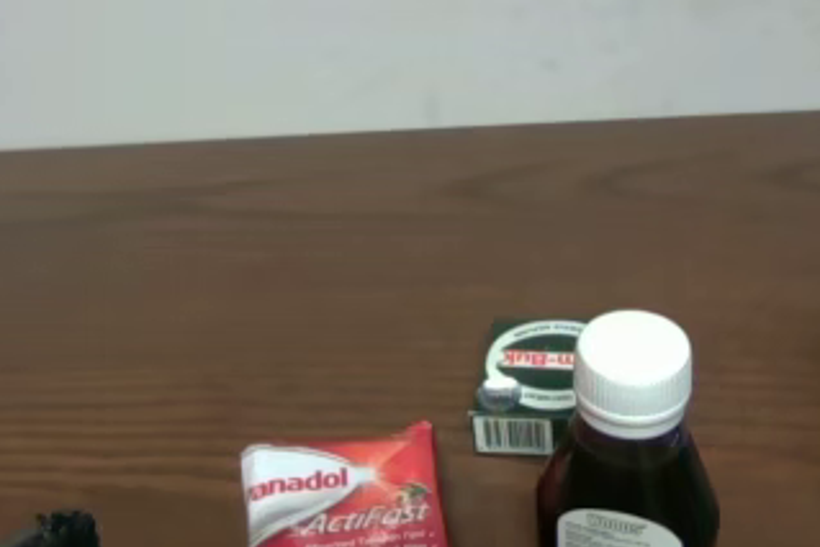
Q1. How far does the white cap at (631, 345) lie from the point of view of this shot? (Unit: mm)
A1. 214 millimeters.

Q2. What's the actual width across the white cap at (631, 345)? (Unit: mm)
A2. 29 millimeters.

